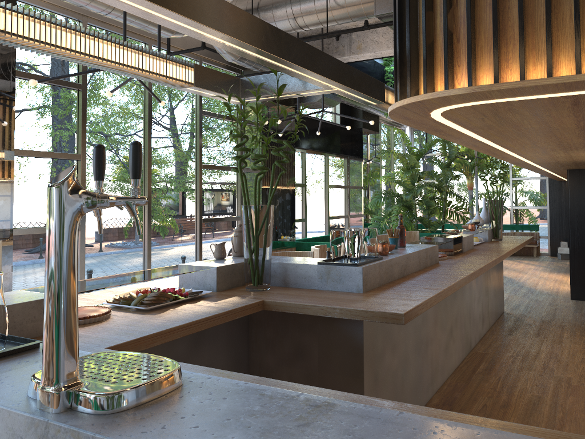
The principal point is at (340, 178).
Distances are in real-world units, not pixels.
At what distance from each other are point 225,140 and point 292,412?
24.7 feet

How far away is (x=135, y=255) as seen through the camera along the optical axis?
6557 millimetres

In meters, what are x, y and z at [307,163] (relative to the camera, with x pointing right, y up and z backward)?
(-0.70, 0.31, -10.46)

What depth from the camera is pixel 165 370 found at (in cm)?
109

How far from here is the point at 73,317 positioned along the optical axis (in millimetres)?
998

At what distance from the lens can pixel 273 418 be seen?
3.03 ft

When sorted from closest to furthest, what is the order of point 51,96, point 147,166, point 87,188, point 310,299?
point 310,299
point 51,96
point 87,188
point 147,166

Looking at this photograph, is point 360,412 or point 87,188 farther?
point 87,188

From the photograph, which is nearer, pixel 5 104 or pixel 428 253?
pixel 428 253

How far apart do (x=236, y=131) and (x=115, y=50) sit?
0.86 metres

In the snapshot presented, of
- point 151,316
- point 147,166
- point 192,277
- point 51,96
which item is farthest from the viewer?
point 147,166

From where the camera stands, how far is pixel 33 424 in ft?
3.11

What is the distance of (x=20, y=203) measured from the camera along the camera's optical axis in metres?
5.27

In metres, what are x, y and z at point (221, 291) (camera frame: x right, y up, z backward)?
(-0.72, -0.68, -3.08)

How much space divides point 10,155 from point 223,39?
3.64m

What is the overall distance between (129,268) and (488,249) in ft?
14.5

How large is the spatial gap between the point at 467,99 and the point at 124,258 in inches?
216

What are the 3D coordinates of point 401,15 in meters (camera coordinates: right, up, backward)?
(0.29, 0.79, -2.46)

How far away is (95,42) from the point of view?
8.44 feet

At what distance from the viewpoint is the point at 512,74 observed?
209 cm

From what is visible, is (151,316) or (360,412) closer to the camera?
(360,412)

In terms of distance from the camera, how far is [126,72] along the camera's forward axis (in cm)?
279

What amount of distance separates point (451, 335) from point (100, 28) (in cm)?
535
